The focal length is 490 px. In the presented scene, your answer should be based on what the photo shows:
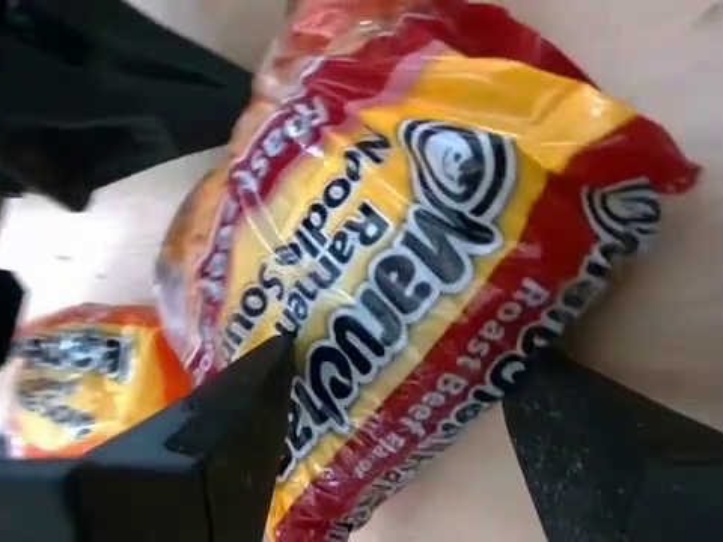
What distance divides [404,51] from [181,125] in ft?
0.292

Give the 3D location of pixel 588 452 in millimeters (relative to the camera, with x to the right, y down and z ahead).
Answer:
(33, 26, 71)

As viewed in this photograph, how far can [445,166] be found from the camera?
82mm

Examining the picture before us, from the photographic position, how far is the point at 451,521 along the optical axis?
13.0cm

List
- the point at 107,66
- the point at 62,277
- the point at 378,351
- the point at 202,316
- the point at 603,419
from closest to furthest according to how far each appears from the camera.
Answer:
the point at 603,419
the point at 378,351
the point at 202,316
the point at 107,66
the point at 62,277

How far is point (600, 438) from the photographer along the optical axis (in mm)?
69

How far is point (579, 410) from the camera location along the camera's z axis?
0.241ft

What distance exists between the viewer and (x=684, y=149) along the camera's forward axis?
0.094 meters

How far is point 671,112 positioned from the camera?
0.311 feet

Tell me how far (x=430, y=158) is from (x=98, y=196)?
0.227m

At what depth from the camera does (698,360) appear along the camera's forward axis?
9.4 centimetres

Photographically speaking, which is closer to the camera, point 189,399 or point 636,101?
point 189,399

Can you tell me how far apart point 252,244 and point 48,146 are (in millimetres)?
84

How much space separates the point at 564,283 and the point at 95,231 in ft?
0.819

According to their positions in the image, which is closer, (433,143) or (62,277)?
(433,143)

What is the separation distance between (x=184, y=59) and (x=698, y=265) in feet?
0.493

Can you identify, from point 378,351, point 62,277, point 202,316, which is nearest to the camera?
point 378,351

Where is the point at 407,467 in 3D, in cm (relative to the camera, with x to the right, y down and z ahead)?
(0.9, 3.9, 9.6)

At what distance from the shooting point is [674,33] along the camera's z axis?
0.094m

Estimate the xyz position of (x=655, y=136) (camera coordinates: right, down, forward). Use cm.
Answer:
(4.5, -2.1, 7.7)

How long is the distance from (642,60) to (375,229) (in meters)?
0.063

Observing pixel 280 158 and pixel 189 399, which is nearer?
pixel 189 399

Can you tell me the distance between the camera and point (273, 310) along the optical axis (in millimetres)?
105
